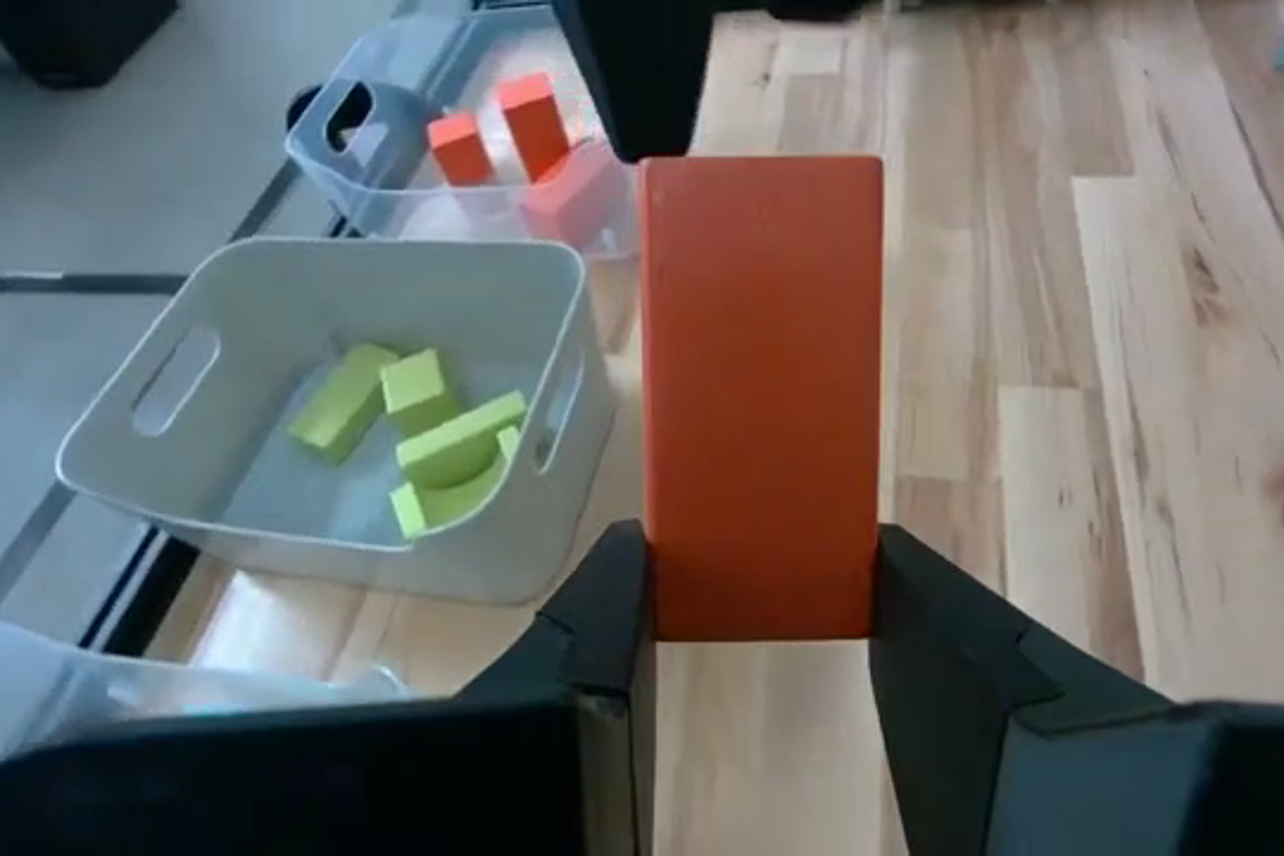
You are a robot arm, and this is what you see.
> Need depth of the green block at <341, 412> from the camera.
Roughly 14.7in.
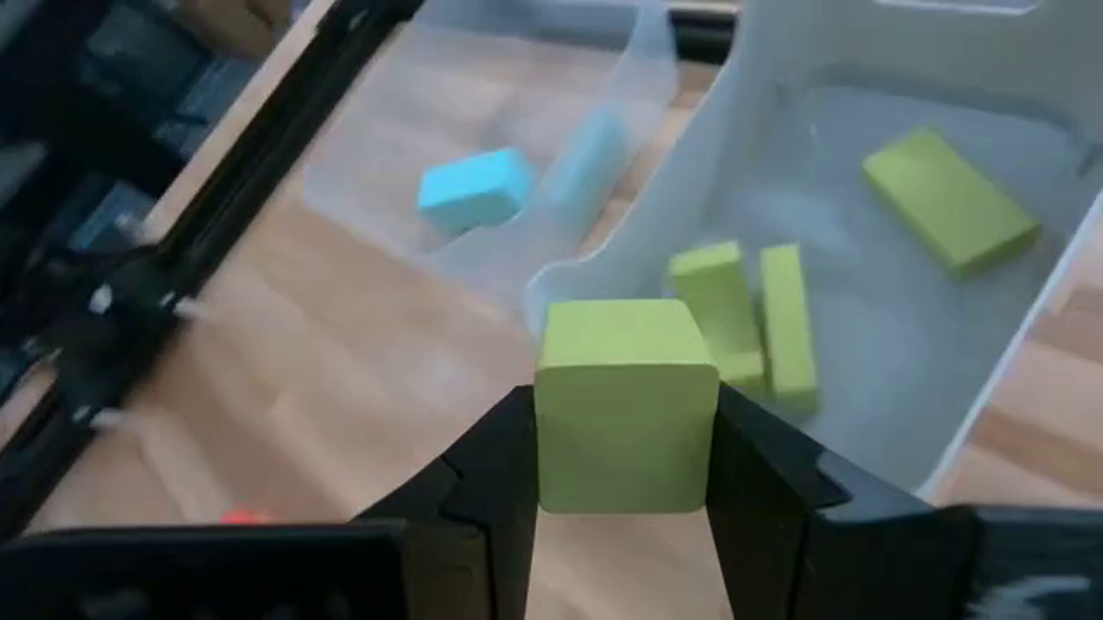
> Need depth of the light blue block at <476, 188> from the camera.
Roughly 12.3in.
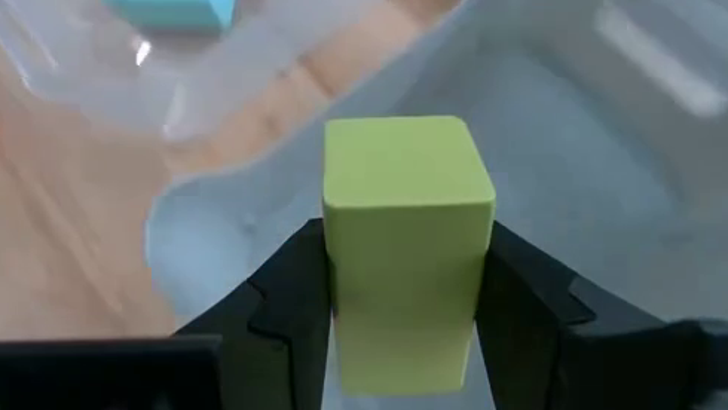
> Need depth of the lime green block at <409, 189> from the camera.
Roughly 3.3in.
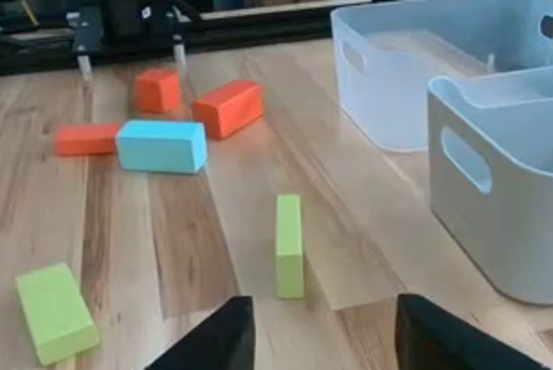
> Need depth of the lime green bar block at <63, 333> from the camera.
Roughly 11.2in.
